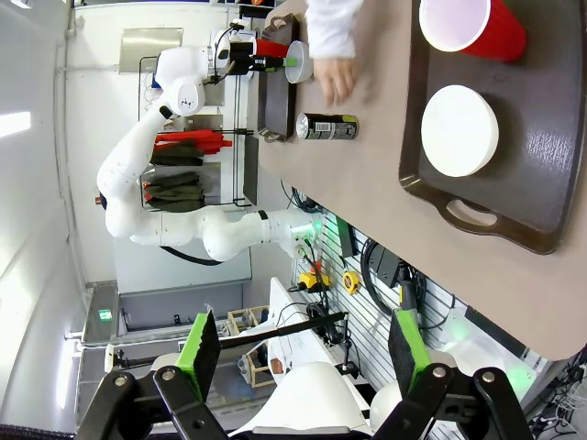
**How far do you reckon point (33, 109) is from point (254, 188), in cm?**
288.6 cm.

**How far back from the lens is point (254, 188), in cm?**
416.5 cm.

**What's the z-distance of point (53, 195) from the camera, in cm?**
328.1 cm.

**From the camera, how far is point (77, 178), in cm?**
370.8 cm.

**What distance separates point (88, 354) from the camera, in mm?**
3488 mm.

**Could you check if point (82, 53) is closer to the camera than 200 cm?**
No.

